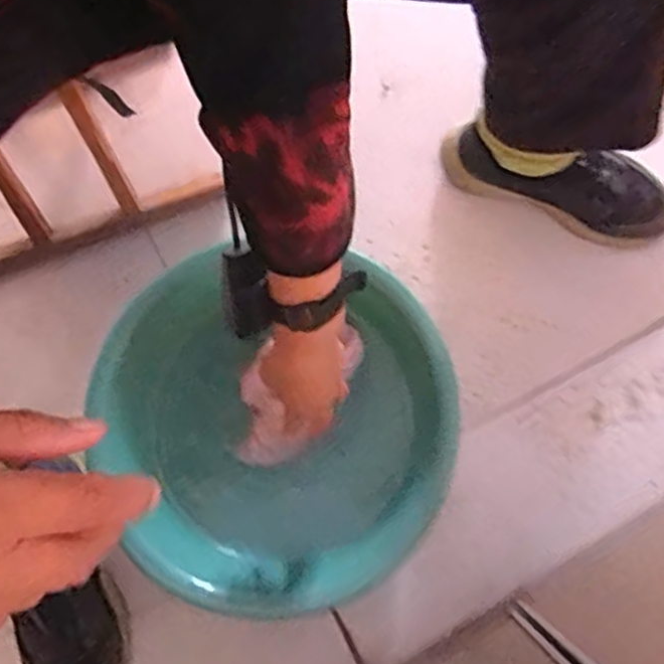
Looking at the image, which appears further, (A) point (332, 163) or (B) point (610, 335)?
(B) point (610, 335)

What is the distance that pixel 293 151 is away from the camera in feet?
1.292

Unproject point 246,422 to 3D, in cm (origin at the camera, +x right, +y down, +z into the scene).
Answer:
(-8.8, 9.2, 73.7)

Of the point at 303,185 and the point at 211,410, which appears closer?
the point at 303,185

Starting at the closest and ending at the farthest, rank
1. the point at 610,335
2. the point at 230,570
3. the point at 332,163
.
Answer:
1. the point at 332,163
2. the point at 230,570
3. the point at 610,335

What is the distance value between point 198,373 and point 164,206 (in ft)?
0.713

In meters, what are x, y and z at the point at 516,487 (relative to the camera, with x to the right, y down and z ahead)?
(0.194, 0.162, 0.751)

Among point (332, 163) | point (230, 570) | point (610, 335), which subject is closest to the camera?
point (332, 163)

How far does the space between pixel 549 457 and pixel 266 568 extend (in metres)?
0.312

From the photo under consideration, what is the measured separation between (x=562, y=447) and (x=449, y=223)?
0.272 metres

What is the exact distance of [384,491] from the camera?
688 mm

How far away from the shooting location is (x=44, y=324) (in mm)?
812

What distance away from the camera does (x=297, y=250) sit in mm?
447

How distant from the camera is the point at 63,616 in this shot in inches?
26.39

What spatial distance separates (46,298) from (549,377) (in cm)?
57.6

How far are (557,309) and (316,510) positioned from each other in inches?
13.35

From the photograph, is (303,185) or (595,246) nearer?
(303,185)

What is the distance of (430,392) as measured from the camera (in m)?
0.681

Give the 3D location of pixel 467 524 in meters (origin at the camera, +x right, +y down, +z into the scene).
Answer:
(0.143, 0.201, 0.757)

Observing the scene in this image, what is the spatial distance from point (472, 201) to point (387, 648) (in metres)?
0.480

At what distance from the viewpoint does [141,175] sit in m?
0.831

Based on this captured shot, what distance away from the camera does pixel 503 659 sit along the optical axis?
71.4 cm

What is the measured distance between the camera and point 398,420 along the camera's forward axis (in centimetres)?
69.5
